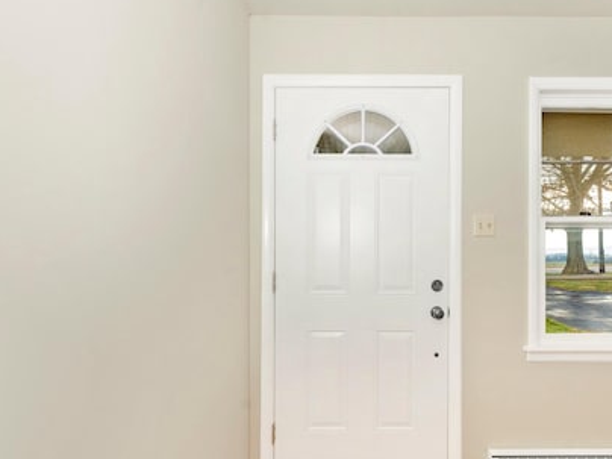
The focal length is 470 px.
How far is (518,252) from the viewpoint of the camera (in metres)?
2.33

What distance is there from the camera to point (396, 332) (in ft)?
7.84

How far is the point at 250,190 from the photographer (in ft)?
8.08

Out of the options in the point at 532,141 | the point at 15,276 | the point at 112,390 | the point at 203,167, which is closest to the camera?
the point at 15,276

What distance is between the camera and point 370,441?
2.38 metres

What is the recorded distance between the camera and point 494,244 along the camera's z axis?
92.2 inches

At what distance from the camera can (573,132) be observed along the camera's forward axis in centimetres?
243

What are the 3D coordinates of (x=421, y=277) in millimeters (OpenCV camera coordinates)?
(601, 251, 2377)

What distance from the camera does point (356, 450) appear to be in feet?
7.81

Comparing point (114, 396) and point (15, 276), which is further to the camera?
point (114, 396)

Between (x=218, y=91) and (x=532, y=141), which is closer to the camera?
(x=218, y=91)

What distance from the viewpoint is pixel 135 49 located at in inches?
47.8

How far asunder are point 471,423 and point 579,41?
80.3 inches

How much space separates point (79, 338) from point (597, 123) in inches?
102

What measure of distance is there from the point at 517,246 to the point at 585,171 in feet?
1.88

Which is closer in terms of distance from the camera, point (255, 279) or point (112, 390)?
point (112, 390)

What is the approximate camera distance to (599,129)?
2.41 meters

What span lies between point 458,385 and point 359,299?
672mm

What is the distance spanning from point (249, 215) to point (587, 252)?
5.91 ft

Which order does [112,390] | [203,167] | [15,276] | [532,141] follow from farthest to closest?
1. [532,141]
2. [203,167]
3. [112,390]
4. [15,276]

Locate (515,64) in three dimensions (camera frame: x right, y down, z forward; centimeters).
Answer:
(108, -84, 237)

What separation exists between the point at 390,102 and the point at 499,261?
3.25 ft

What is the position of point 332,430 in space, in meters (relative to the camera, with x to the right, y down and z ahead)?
(0.14, 1.05, 2.40)
